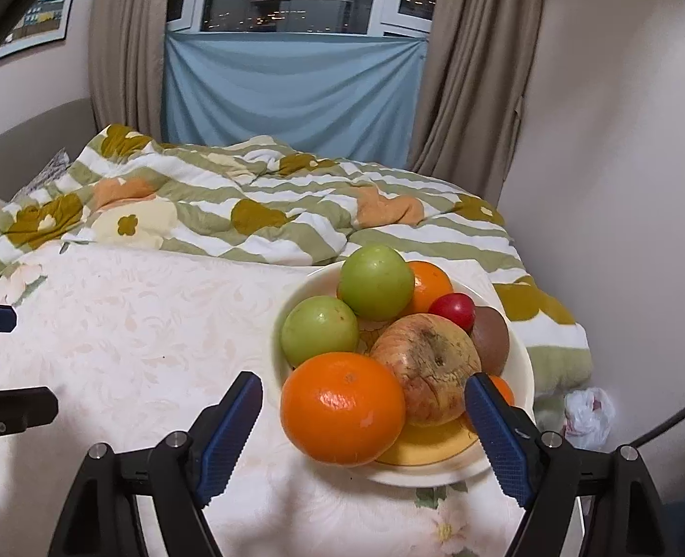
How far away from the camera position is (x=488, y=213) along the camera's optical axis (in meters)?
0.952

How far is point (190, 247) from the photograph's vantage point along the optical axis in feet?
2.057

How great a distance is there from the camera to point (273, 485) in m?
0.147

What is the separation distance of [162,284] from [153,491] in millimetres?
267

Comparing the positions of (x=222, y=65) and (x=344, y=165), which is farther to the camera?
(x=222, y=65)

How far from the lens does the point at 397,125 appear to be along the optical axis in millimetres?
1327

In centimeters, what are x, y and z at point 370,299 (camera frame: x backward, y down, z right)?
(-19.8, 1.4, 1.8)

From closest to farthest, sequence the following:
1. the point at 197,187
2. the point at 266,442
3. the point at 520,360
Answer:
the point at 266,442
the point at 520,360
the point at 197,187

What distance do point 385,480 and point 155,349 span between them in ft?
0.654

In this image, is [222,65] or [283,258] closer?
[283,258]

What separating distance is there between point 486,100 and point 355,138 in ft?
2.150

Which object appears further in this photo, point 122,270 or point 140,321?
point 122,270

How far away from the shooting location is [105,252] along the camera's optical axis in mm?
302

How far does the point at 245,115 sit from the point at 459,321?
152.3 centimetres

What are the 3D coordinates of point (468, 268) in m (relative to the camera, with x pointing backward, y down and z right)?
(-0.330, -0.013, 0.146)

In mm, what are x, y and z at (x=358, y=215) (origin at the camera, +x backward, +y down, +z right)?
(-770, -161, 40)

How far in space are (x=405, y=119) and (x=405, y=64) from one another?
288mm

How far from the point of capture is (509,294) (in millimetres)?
473

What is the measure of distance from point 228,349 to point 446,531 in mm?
204

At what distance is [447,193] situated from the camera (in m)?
1.018

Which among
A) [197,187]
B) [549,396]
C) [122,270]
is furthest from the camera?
[197,187]

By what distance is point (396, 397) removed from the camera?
128mm

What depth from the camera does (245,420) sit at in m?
0.087
